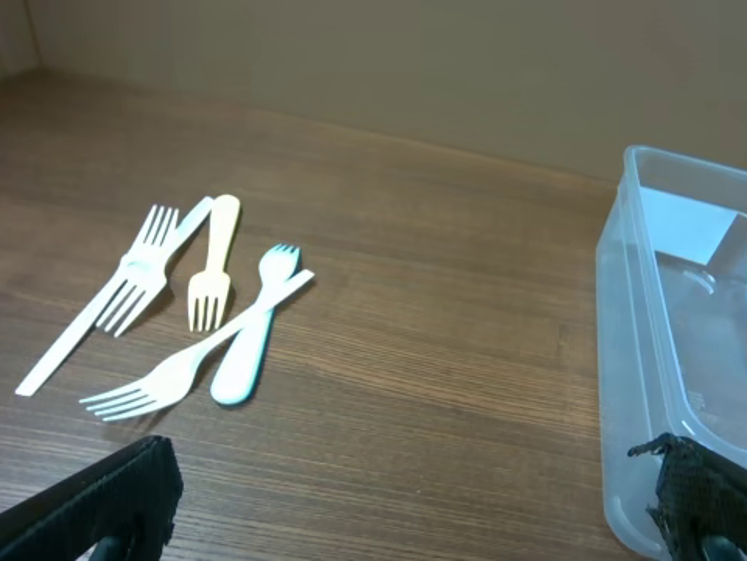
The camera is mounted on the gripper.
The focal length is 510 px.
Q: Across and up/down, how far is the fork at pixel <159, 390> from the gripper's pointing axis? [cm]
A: The in-plane displacement from the gripper axis to the fork at pixel <159, 390> amounts to 14.5 cm to the left and 10.4 cm down.
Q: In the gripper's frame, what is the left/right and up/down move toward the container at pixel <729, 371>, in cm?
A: It's 22.6 cm to the right and 14.8 cm down in the gripper's frame.
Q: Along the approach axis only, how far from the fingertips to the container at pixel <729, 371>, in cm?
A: 23.1 cm along the approach axis.
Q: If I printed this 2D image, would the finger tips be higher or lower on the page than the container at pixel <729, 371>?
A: In the 2D image, the finger tips appear lower than the container at pixel <729, 371>.
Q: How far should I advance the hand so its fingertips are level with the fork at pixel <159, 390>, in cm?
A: Still 15.3 cm.
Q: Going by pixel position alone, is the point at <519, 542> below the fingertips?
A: Yes.
